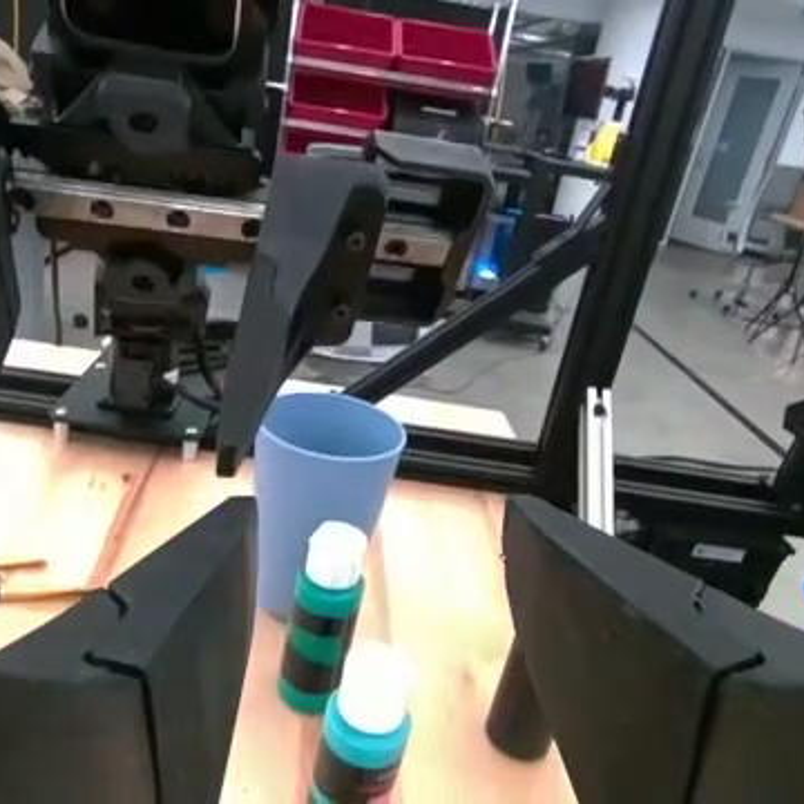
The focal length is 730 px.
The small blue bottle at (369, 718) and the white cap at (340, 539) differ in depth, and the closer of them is the small blue bottle.
